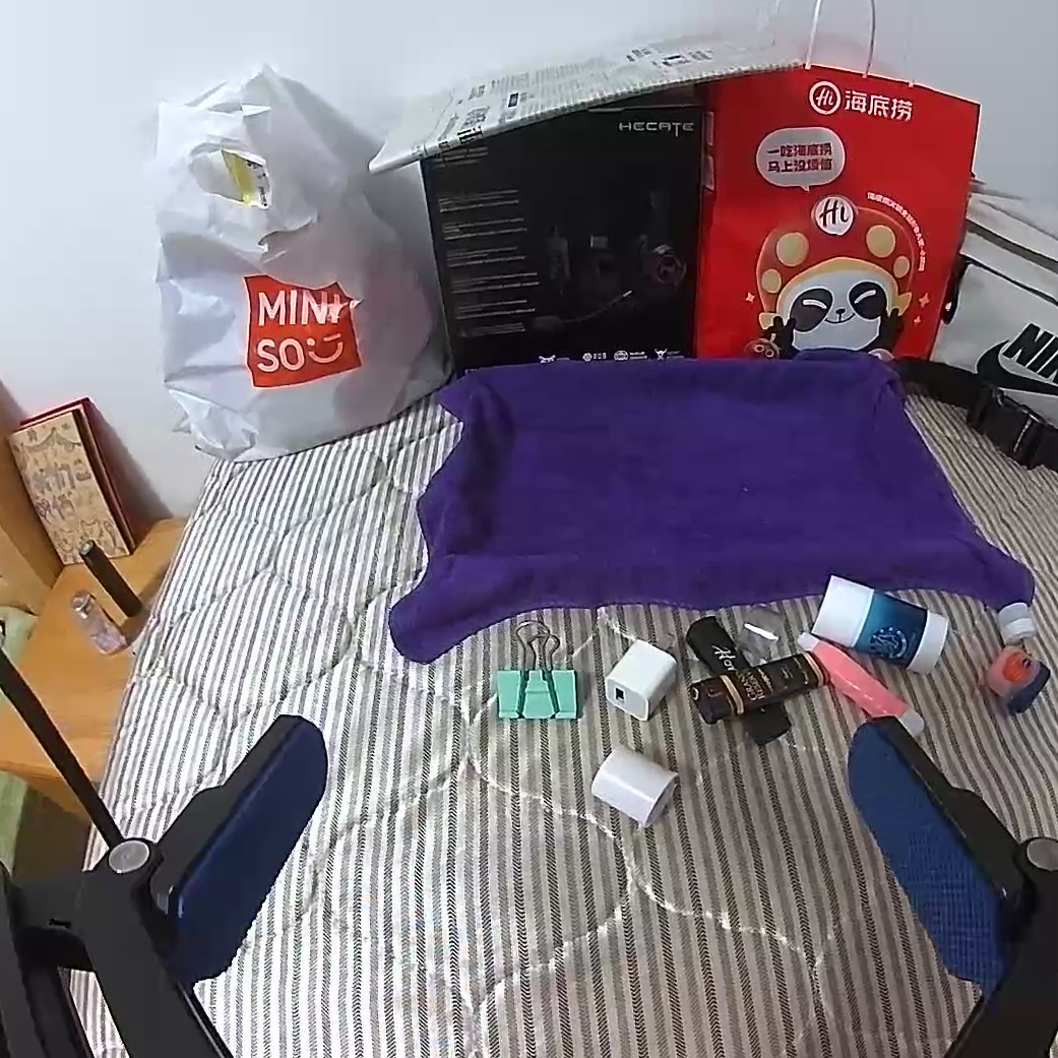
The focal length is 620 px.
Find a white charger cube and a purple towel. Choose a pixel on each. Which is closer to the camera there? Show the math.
White charger cube: pixel (642, 680), depth ≈ 30.6 cm
Purple towel: pixel (682, 488), depth ≈ 42.9 cm
Depths: 30.6 < 42.9
Answer: white charger cube
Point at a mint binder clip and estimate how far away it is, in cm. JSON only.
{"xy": [537, 688], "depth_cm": 32.8}
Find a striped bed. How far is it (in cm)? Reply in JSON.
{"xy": [499, 905], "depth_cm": 25.0}
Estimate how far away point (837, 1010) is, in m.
0.20
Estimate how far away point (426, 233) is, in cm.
45.2
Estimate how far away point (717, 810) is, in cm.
27.9
